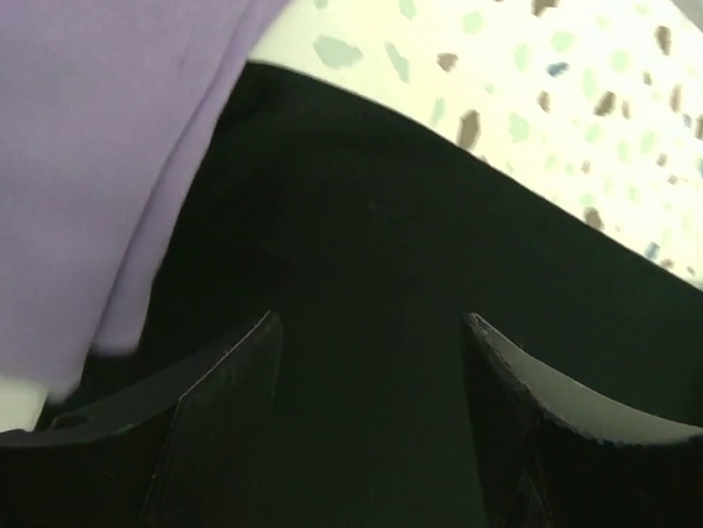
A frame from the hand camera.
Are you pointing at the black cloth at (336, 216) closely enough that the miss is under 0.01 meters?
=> No.
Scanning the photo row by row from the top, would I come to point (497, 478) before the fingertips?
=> No.
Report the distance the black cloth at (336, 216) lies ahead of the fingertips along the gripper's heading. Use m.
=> 0.062 meters.
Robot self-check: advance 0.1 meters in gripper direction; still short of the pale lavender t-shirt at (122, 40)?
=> No.
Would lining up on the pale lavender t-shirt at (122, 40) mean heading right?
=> No.
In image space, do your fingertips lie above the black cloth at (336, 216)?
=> No.
